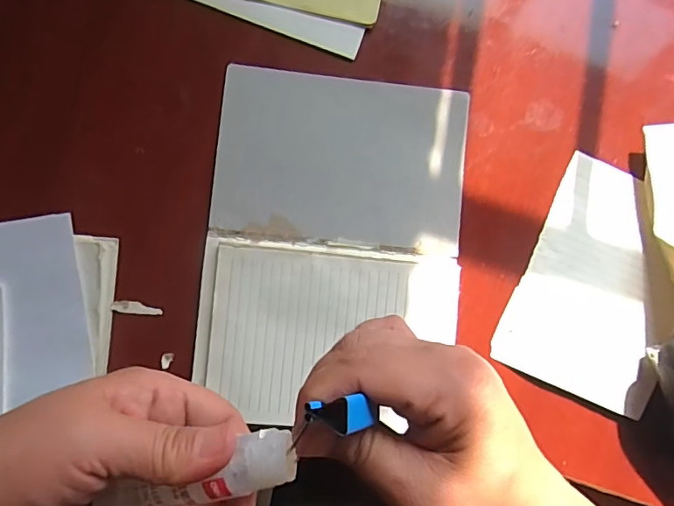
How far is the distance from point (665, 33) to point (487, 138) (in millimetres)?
201

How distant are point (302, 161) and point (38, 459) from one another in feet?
1.01

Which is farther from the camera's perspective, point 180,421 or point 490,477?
point 180,421

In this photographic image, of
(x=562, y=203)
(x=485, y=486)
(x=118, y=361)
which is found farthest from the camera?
(x=562, y=203)

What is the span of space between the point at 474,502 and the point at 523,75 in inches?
15.09

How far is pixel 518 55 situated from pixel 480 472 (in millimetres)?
388

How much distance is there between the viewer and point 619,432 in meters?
0.44

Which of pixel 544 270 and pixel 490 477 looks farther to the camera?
pixel 544 270

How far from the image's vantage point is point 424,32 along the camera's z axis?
1.488 feet

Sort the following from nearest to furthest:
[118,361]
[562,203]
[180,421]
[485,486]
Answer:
1. [485,486]
2. [180,421]
3. [118,361]
4. [562,203]

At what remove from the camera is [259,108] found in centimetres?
43.2

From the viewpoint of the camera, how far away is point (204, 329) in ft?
1.35

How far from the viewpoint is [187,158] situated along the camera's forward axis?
426 mm

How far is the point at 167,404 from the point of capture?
0.22 metres

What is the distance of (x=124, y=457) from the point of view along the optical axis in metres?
0.18

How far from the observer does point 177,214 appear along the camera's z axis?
42.4cm

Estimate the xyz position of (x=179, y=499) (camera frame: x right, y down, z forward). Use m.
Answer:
(-0.063, 0.098, 0.205)

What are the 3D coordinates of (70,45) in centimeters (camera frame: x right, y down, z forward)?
(-22.1, -17.2, 42.5)

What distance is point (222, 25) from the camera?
43.2 cm

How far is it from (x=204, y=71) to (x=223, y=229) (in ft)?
0.44

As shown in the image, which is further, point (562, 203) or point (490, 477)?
point (562, 203)

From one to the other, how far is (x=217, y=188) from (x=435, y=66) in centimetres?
21.8

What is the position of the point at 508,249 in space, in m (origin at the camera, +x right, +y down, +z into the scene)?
(0.149, -0.003, 0.447)
